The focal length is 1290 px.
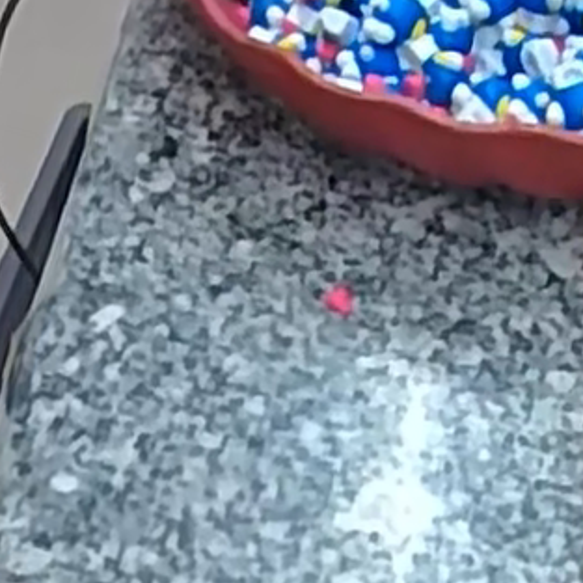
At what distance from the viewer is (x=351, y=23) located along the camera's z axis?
0.344m

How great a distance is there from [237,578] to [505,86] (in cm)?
14.2

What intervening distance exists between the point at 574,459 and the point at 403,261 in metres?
0.070

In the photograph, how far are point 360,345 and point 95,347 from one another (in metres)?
0.065

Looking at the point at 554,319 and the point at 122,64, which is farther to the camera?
the point at 122,64

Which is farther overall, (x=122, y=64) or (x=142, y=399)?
(x=122, y=64)

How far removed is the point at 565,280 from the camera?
324 mm

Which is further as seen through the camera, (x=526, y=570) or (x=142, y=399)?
(x=142, y=399)

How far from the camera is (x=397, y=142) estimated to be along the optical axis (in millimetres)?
312

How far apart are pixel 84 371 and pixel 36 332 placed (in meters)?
0.019

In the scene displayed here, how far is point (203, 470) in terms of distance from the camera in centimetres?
29.5

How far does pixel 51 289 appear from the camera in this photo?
331 millimetres

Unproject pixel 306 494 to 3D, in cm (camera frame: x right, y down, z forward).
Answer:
(0.3, 4.6, 29.1)

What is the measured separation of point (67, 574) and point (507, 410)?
10.6cm

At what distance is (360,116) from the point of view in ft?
1.005

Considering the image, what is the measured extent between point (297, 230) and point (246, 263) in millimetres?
17

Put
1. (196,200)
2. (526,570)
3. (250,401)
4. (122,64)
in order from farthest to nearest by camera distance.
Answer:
(122,64)
(196,200)
(250,401)
(526,570)

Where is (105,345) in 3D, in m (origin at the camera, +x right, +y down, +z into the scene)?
(-0.045, 0.013, 0.319)

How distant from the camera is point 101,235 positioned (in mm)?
342

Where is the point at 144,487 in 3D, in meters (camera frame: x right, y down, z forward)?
(-0.033, 0.044, 0.294)

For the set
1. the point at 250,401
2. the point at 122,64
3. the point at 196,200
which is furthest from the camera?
the point at 122,64

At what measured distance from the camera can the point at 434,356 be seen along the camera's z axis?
1.025 ft

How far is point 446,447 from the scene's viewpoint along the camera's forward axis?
29.5 centimetres
